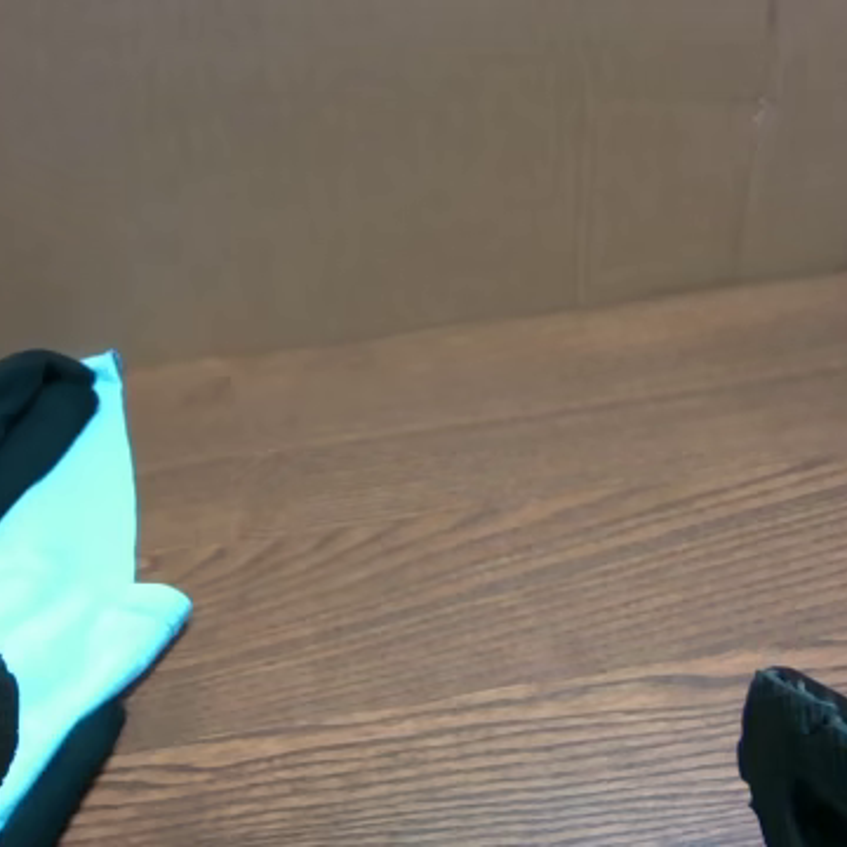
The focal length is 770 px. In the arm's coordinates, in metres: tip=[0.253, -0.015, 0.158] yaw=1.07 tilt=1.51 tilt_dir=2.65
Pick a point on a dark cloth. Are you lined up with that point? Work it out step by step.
Dark cloth: at (48, 803)
Where the gripper would land if lowered straight down: below the image
Gap right in the image ~ -0.132 m
Gap up in the image ~ 0.101 m
Image right, in the arm's axes = (cos(yaw), sin(yaw)) = (cos(1.07), sin(1.07)) = (0.480, 0.877)
Image up, in the arm's axes = (-sin(yaw), cos(yaw)) = (-0.877, 0.480)
Move = gap right * image right + gap up * image up = -0.132 * (0.480, 0.877) + 0.101 * (-0.877, 0.480) = (-0.152, -0.067) m
Target = tip + move = (0.253, -0.015) + (-0.152, -0.067) = (0.101, -0.082) m
Distance to move = sqrt((-0.152)**2 + (-0.067)**2) = 0.166 m
Lined up (within 0.02 m)? 0.166 >= 0.02, so no
